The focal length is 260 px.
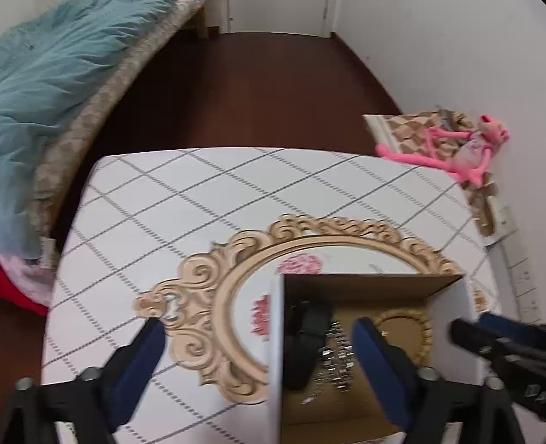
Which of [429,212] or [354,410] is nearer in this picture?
[354,410]

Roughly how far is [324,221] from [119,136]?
3.626ft

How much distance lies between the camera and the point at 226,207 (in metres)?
0.29

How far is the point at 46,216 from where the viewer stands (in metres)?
0.32

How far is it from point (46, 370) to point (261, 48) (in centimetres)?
202.0

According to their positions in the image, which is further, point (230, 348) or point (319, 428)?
point (230, 348)

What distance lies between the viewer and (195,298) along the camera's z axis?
0.757ft

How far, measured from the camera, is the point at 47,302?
0.32m

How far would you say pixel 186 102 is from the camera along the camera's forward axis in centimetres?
115.0

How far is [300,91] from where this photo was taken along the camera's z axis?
1270 mm

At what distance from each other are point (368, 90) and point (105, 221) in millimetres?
1580

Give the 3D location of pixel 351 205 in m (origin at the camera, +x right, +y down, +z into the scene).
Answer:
(0.094, -0.021, 0.304)

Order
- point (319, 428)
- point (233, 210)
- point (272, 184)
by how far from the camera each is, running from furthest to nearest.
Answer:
point (272, 184)
point (233, 210)
point (319, 428)

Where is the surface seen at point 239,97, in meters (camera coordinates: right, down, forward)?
(-0.156, -0.626, 1.195)

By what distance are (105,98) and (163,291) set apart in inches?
19.83

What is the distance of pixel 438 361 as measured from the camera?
0.651 feet

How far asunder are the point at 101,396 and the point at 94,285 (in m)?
0.22

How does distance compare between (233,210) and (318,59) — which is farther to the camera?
(318,59)

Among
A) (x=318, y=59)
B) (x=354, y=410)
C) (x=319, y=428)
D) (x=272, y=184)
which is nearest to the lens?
(x=319, y=428)

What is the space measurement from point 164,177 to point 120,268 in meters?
0.13

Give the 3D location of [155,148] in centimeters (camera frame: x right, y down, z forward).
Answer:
(-47.3, -31.1, 96.6)

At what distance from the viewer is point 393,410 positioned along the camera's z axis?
2.56 inches

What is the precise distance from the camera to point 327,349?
212mm
